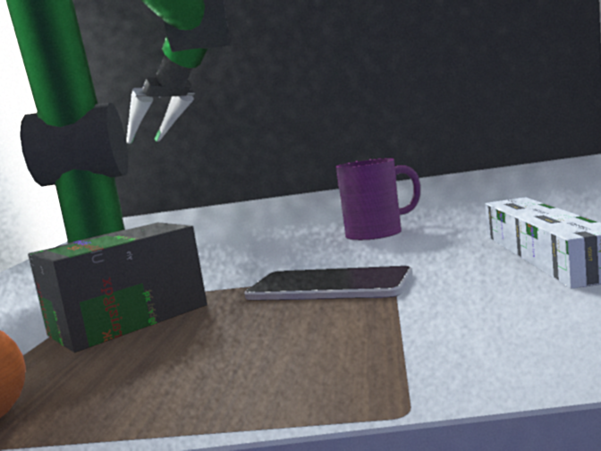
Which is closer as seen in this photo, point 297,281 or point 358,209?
point 297,281

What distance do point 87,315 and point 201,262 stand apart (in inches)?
10.20

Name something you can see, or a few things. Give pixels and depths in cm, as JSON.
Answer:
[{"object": "mug", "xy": [373, 198], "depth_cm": 69.8}, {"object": "box", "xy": [560, 242], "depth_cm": 44.6}, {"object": "phone", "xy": [331, 284], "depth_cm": 51.8}]

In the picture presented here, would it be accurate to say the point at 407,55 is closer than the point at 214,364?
No

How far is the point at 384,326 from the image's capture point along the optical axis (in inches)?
16.58

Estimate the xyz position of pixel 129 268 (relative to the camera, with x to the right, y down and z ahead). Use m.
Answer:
(-0.144, 0.036, 0.488)

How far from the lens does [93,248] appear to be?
0.48 metres

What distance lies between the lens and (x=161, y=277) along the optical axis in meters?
0.51

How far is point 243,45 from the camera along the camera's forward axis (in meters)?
1.19

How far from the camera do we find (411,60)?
118.0 cm

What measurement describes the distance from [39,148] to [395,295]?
1.440 ft

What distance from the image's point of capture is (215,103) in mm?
1217

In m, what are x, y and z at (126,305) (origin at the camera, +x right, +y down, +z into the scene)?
(-0.146, 0.067, 0.488)

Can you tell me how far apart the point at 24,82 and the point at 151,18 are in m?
0.29

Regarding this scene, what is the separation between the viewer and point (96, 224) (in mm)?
690

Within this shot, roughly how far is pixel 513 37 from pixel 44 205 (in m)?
1.02

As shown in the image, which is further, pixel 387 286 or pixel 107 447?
pixel 387 286

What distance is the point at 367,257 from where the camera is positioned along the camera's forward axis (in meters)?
0.63
